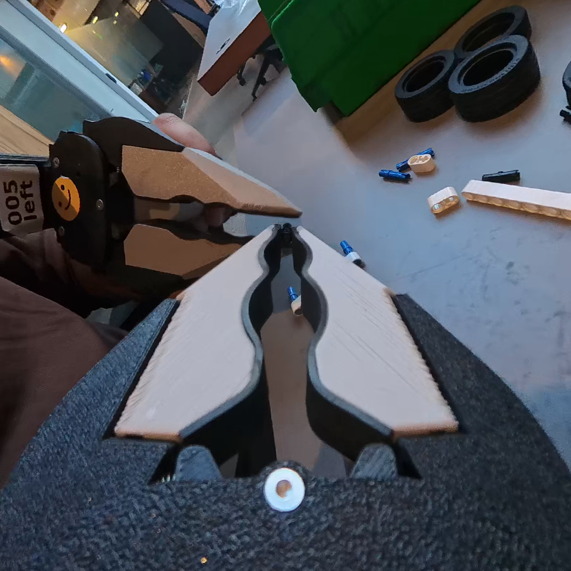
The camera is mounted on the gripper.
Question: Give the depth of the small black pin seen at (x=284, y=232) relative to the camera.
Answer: Its depth is about 13.9 centimeters.

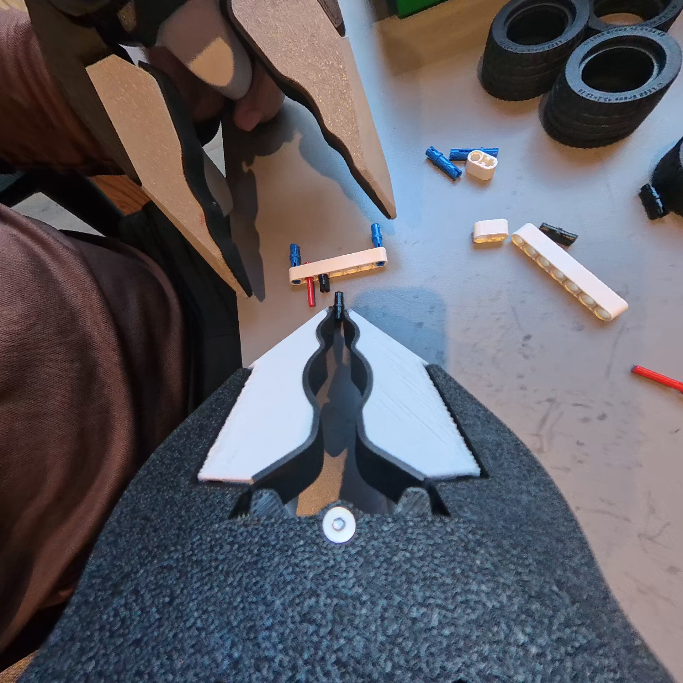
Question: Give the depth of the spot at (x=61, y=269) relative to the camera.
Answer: Its depth is about 21.1 centimeters.

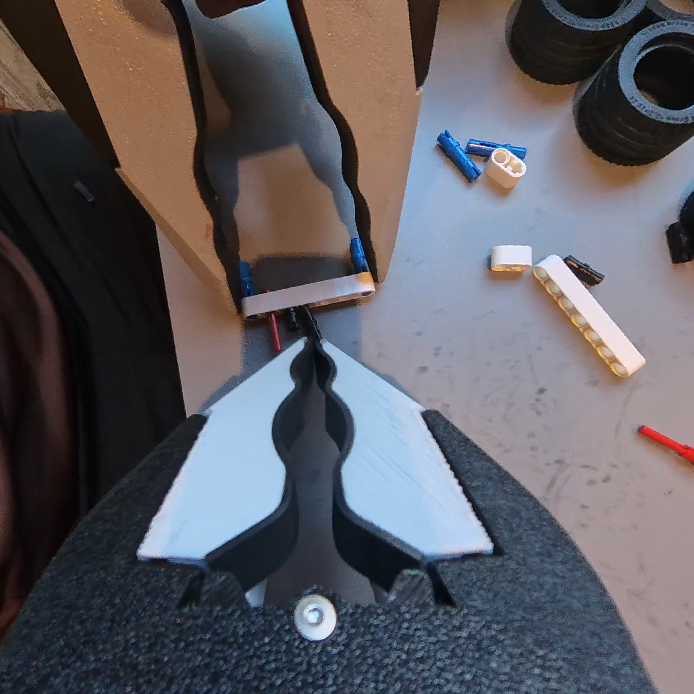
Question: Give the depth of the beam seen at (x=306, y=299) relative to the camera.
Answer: Its depth is about 15.2 centimeters.

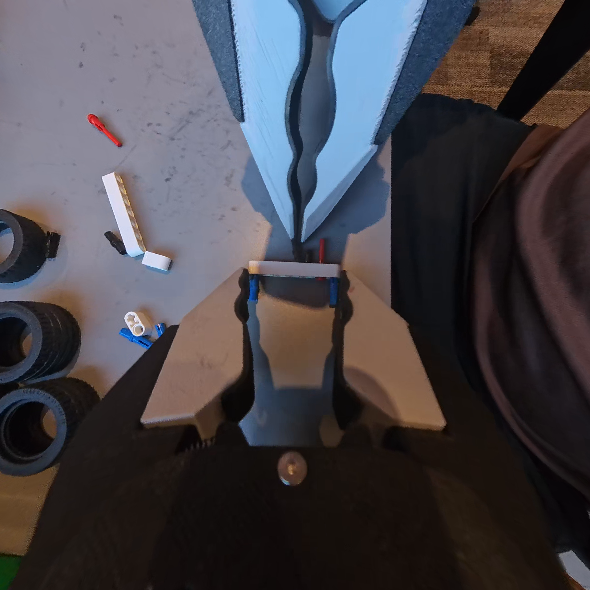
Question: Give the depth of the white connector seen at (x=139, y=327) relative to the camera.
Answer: Its depth is about 14.5 centimeters.

